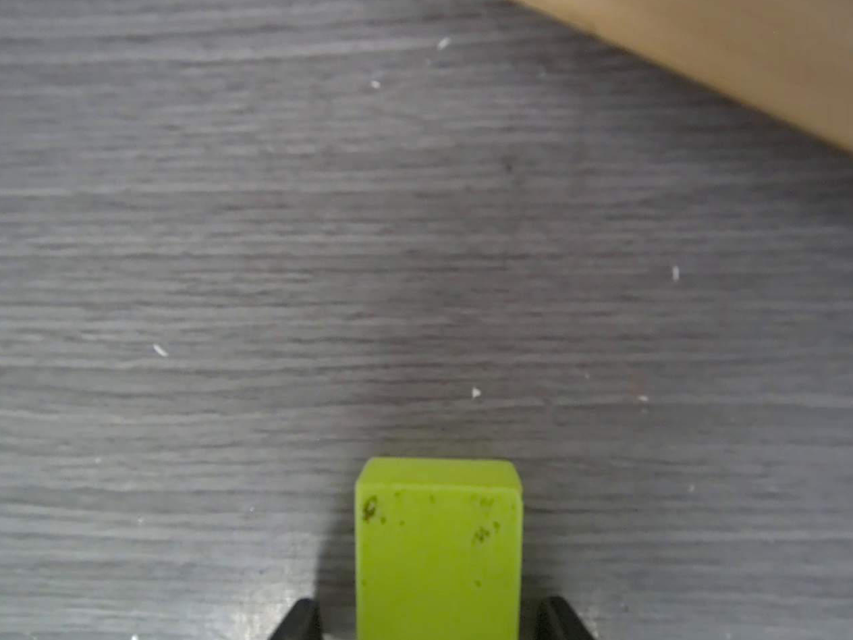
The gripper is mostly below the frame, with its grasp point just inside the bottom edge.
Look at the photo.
How far would my fingertips travel in a straight line to get to the lime green block at (440,511)?
Answer:
0.03 m
